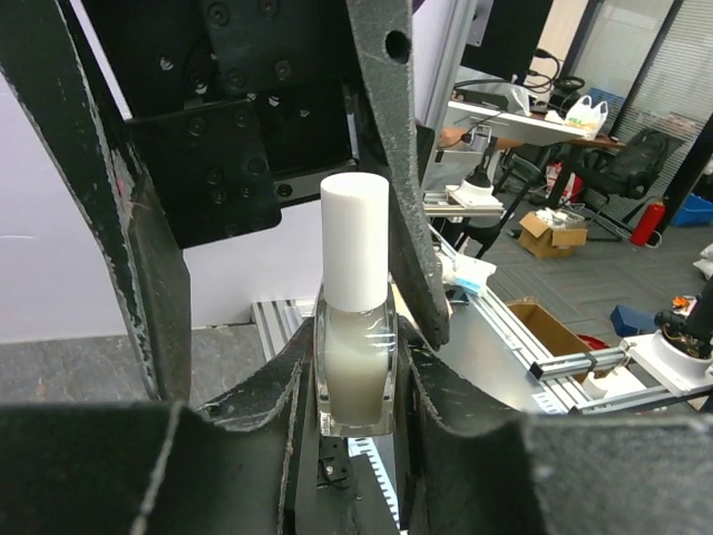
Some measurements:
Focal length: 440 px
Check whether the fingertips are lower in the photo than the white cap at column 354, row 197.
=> Yes.
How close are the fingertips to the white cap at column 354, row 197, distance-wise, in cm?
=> About 6.7 centimeters.
